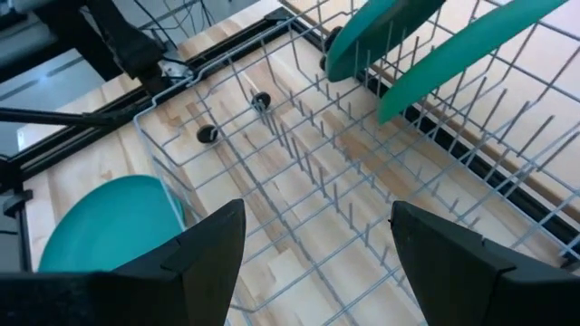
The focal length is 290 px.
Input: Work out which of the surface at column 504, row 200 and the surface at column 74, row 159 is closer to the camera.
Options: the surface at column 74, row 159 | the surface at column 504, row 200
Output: the surface at column 504, row 200
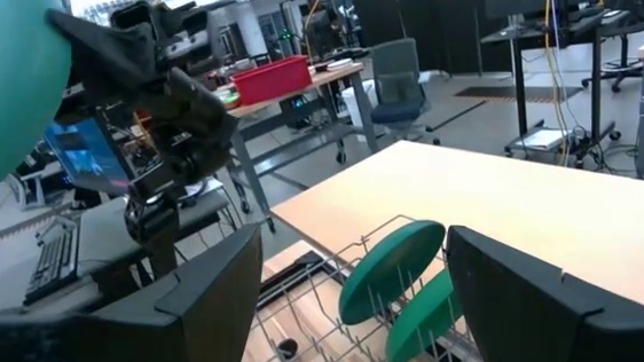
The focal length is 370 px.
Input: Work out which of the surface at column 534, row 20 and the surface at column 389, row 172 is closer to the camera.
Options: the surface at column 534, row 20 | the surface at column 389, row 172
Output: the surface at column 389, row 172
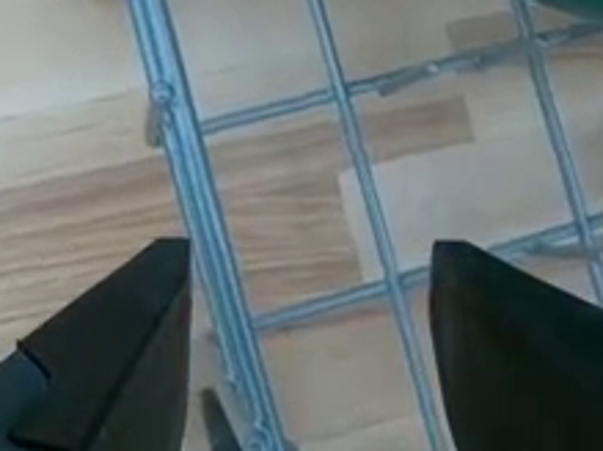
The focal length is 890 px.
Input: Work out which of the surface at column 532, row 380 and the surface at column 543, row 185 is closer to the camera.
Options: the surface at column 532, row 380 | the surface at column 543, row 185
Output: the surface at column 532, row 380
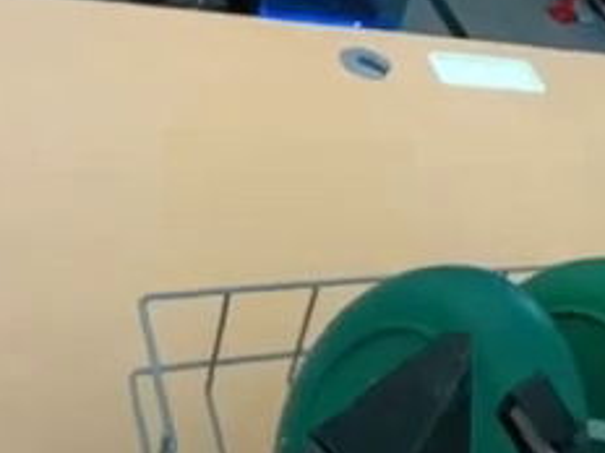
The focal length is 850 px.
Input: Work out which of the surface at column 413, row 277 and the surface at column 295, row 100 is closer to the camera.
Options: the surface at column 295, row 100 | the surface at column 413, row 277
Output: the surface at column 413, row 277
